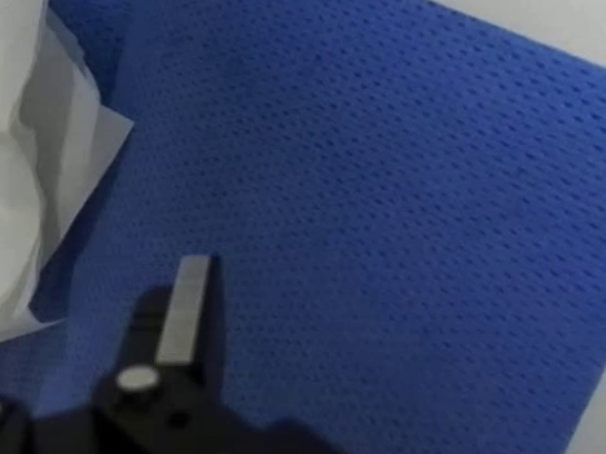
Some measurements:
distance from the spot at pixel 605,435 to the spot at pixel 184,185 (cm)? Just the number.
14.7
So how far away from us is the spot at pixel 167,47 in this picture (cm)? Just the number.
28.9
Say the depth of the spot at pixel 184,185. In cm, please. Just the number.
28.7
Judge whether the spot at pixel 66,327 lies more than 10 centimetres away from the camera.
Yes
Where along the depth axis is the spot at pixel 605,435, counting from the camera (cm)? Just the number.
21.0
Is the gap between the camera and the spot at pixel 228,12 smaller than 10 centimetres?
No
